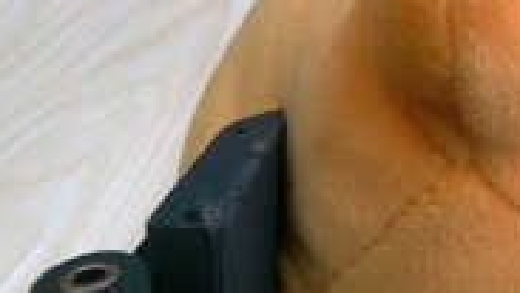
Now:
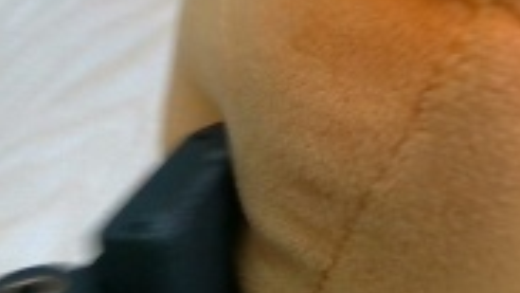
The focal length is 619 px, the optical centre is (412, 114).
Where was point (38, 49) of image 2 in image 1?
[80, 24]
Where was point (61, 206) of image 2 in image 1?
[86, 169]
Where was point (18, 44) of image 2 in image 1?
[63, 17]
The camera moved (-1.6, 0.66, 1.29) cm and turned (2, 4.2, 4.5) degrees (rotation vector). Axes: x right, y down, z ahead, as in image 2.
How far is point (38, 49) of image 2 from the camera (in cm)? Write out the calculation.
In image 1: (80, 24)
Lens distortion: small
Corrected for the turn = (80, 24) rotated by (-2, -4.2, -4.5) degrees = (15, 72)
Parallax in x = 15 - 38 = -23 px
Pixels from centre = 15 - 412 = -397 px
Depth = (focal length · move right - pixels from centre · move ahead) / parallax = (619 · (-1.6) - (-397) · 1.29) / (-23) = (-990.4 - (-512.13)) / (-23) = -478.27 / (-23) = 20.8 cm
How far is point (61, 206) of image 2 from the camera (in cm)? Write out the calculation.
In image 1: (86, 169)
Lens distortion: small
Corrected for the turn = (86, 169) rotated by (-2, -4.2, -4.5) degrees = (31, 222)
Parallax in x = 31 - 61 = -30 px
Pixels from centre = 31 - 412 = -381 px
Depth = (focal length · move right - pixels from centre · move ahead) / parallax = (619 · (-1.6) - (-381) · 1.29) / (-30) = (-990.4 - (-491.49)) / (-30) = -498.91 / (-30) = 16.6 cm
